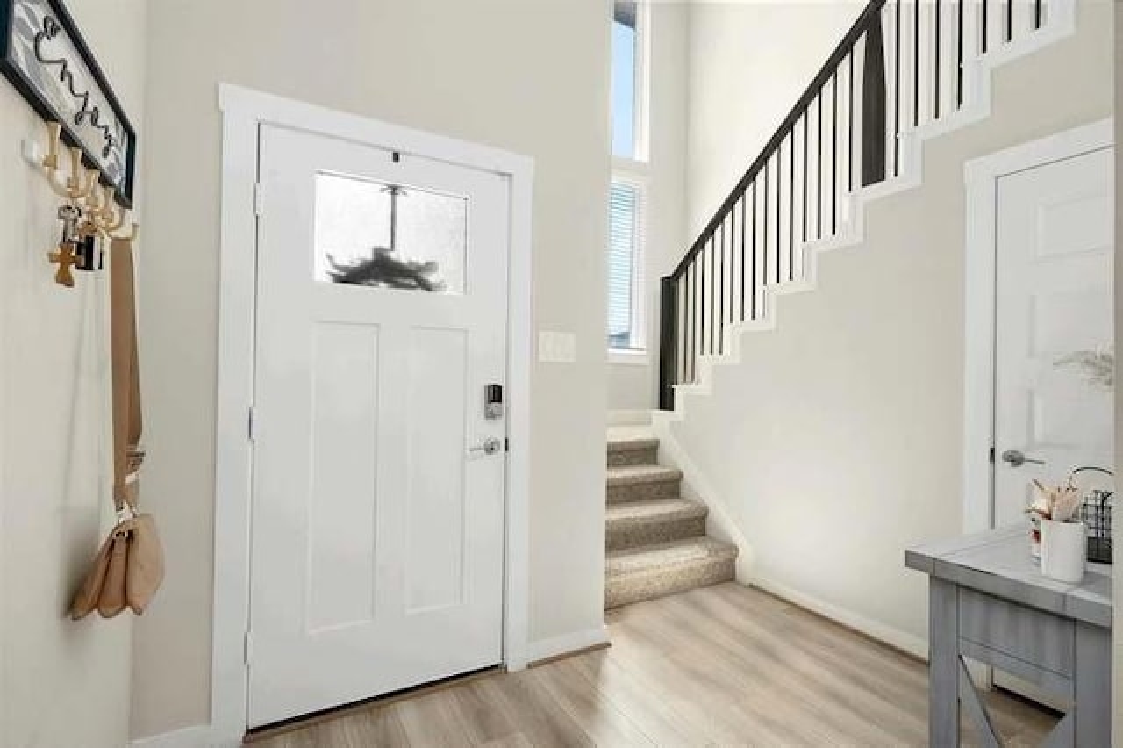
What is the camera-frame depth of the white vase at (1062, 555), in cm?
131.0
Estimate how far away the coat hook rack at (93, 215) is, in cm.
107.0
